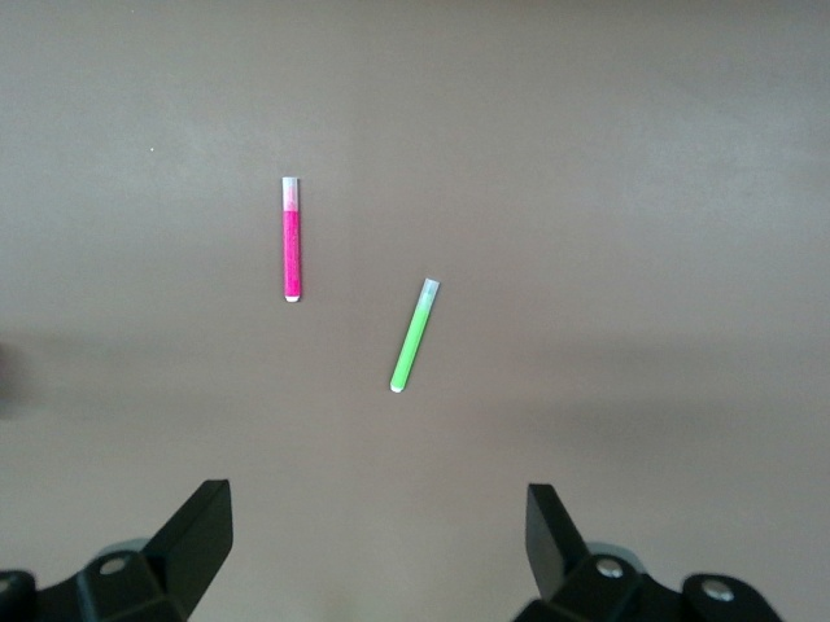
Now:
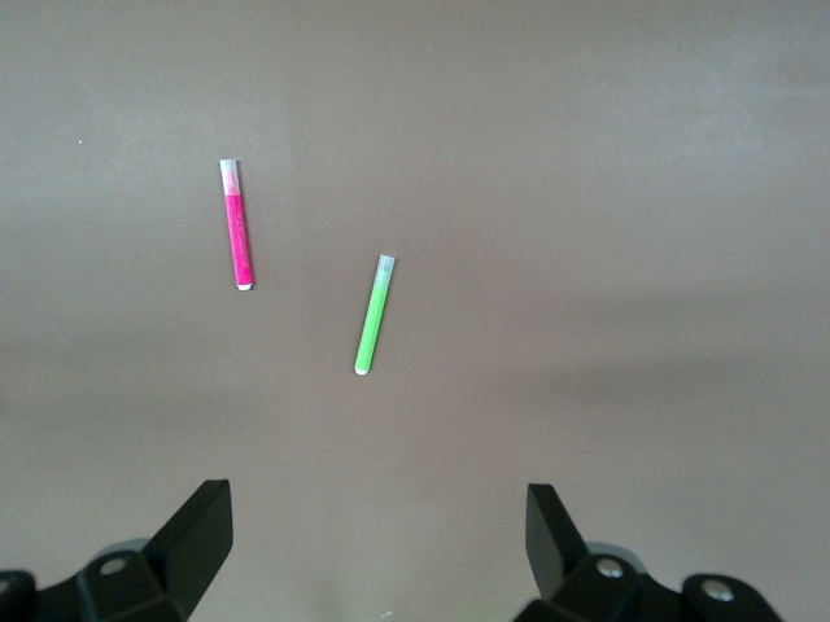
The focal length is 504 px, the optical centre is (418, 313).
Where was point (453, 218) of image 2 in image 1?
[497, 249]
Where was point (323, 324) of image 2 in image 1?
[364, 340]
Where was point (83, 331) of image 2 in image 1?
[130, 328]
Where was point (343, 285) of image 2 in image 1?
[386, 305]
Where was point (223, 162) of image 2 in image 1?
[285, 179]
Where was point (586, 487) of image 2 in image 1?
[603, 520]
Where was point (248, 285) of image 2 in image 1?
[296, 297]
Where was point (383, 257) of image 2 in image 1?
[428, 281]
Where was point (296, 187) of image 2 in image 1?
[351, 208]
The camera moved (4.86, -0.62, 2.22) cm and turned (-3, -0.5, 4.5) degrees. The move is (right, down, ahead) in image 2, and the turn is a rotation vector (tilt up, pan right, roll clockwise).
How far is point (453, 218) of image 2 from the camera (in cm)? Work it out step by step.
Match in image 1: (497, 249)
Lens distortion: small
Without the rotation = (497, 249) rotated by (3, 0.5, -4.5) degrees = (496, 216)
Disparity in x = 496 - 453 = 43 px
Pixels from centre = 496 - 418 = 78 px
Depth = (focal length · move right - pixels from centre · move ahead) / disparity = (504 · 4.86 - 78 · 2.22) / 43 = (2449.44 - 173.16) / 43 = 2276.28 / 43 = 52.9 cm
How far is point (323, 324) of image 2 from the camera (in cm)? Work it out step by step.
Match in image 1: (364, 340)
Lens distortion: small
Without the rotation = (364, 340) rotated by (3, 0.5, -4.5) degrees = (370, 318)
Disparity in x = 370 - 323 = 47 px
Pixels from centre = 370 - 418 = -48 px
Depth = (focal length · move right - pixels from centre · move ahead) / disparity = (504 · 4.86 - (-48) · 2.22) / 47 = (2449.44 - (-106.56)) / 47 = 2556 / 47 = 54.4 cm
